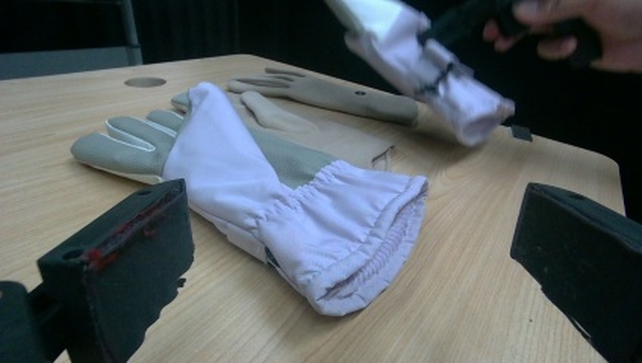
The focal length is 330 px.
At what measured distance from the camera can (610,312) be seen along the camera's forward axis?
0.06 meters

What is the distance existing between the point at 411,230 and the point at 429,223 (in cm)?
3.8

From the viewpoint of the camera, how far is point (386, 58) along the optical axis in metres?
0.30

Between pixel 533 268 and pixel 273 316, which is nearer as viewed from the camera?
pixel 533 268

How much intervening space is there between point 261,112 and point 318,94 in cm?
11.4

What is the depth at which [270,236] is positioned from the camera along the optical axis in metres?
0.15

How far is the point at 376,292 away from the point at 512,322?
0.227 feet

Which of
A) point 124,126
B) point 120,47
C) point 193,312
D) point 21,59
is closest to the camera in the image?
point 193,312

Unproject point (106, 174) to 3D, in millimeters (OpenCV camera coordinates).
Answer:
(-155, -5, 236)

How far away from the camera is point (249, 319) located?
0.15 meters

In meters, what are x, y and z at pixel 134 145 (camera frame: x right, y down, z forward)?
(-0.130, -0.025, 0.227)

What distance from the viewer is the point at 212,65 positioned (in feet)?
1.78

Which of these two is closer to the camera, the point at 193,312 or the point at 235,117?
the point at 193,312

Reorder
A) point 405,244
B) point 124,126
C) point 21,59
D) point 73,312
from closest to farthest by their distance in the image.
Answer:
point 73,312, point 405,244, point 124,126, point 21,59

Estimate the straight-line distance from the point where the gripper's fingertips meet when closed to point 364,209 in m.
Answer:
0.07

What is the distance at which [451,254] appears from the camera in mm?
200

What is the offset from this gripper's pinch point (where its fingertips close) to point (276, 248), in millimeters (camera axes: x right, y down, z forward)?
(-30, 23, 35)

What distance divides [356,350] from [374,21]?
0.893 ft

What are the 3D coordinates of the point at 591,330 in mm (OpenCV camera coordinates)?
(55, 30, 67)

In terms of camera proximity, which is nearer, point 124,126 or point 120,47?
point 124,126

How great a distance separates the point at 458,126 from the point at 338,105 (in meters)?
0.16

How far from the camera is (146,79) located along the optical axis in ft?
1.45

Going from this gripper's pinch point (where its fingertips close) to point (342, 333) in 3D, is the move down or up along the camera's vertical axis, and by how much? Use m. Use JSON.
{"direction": "down", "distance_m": 0.061}

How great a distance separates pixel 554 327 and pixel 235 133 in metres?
0.20

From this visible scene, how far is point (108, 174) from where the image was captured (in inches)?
9.30

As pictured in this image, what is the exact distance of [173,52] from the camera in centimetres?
93.0

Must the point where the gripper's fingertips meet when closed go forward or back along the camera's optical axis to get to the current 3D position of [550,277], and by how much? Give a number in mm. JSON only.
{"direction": "back", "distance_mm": 37}
